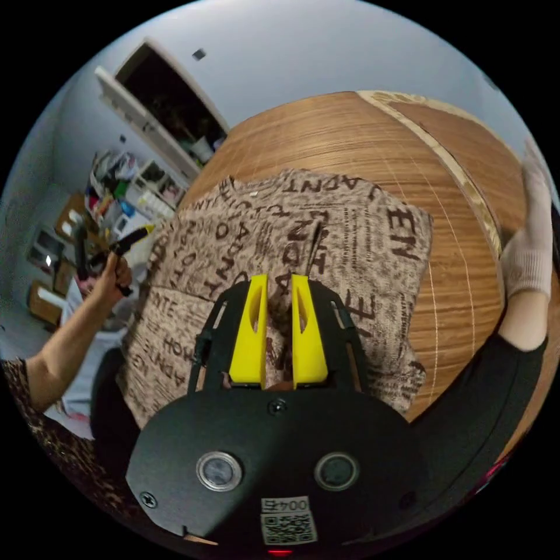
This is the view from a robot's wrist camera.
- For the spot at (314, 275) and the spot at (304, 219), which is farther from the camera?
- the spot at (304, 219)
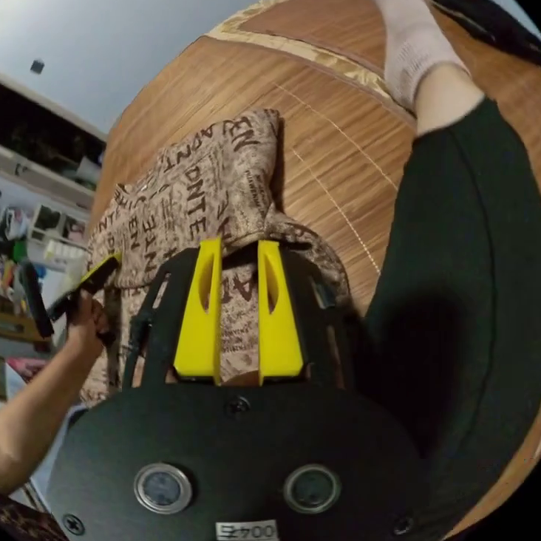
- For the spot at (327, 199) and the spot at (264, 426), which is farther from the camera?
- the spot at (327, 199)
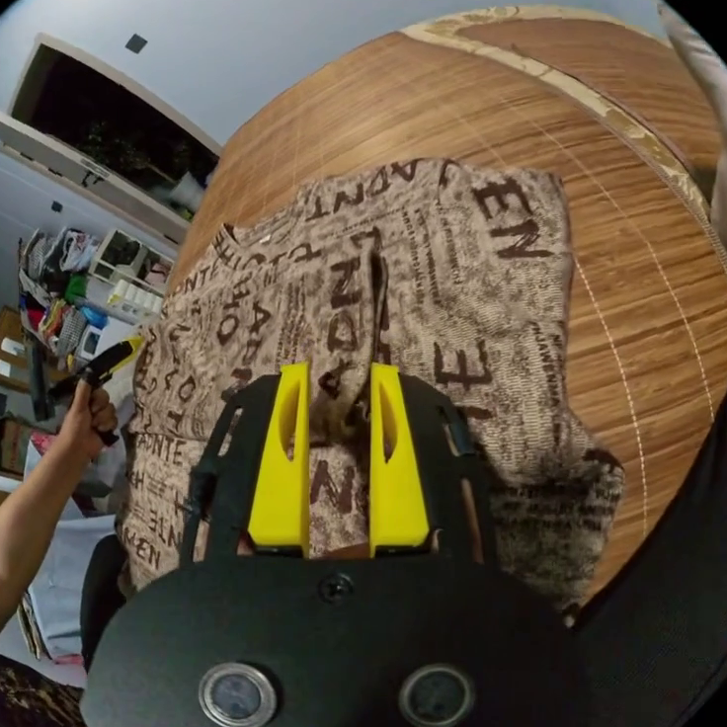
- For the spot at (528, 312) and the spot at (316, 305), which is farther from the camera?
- the spot at (316, 305)
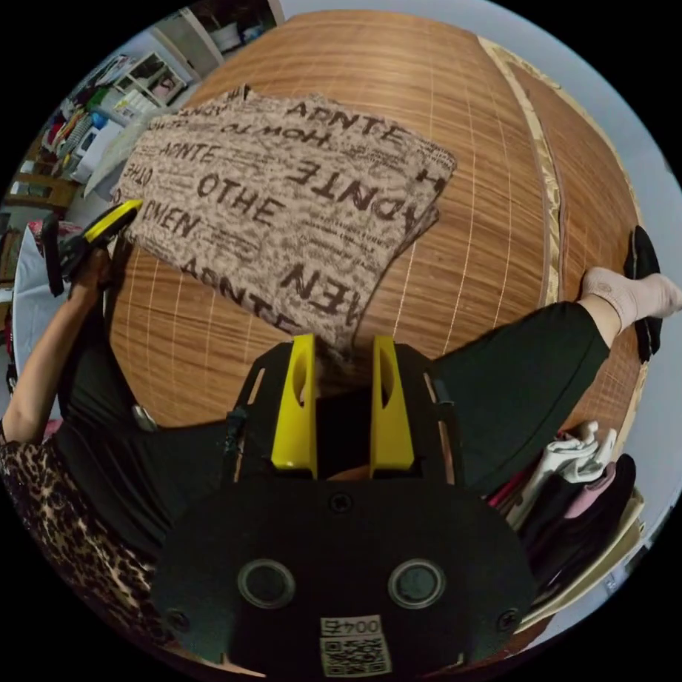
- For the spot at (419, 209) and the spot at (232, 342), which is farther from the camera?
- the spot at (232, 342)
